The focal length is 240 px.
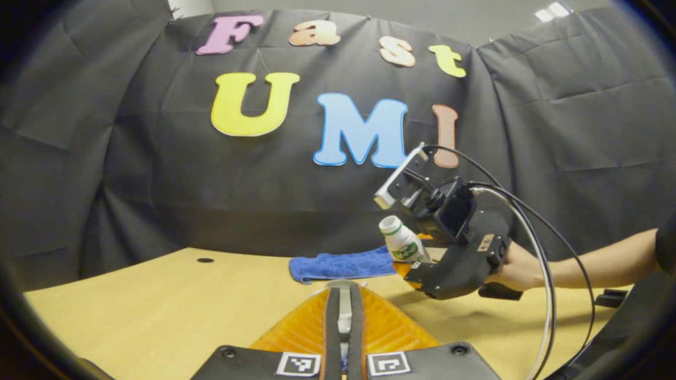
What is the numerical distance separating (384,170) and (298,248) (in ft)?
1.540

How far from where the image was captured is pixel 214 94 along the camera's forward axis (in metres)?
0.802

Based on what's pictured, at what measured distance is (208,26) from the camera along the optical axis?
2.715 feet

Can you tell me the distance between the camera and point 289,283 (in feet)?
1.794

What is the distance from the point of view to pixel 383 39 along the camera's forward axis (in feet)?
3.251

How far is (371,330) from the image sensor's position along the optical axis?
0.071 m

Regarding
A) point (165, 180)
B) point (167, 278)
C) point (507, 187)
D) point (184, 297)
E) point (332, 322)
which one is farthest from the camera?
point (507, 187)

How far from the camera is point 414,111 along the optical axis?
0.944 meters

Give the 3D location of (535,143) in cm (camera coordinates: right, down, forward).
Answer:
(94.0, -24.3, 78.6)

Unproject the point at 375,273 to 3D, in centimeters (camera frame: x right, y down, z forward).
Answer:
(10.9, 27.6, 63.3)

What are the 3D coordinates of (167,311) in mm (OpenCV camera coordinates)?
(-313, 255, 283)

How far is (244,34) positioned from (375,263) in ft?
4.281

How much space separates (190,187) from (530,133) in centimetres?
153.3

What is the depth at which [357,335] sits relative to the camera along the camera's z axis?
0.221 ft

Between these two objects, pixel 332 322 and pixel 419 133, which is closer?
pixel 332 322

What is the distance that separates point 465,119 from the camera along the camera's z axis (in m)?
0.990

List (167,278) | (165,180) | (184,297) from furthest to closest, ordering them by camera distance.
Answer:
(165,180) > (167,278) > (184,297)

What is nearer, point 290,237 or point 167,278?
point 167,278

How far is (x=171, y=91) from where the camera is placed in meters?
0.765

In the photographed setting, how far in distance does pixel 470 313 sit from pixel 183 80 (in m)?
1.345

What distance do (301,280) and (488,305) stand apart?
0.451m

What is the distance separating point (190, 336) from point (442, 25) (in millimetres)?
2059

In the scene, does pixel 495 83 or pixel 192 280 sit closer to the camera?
pixel 192 280
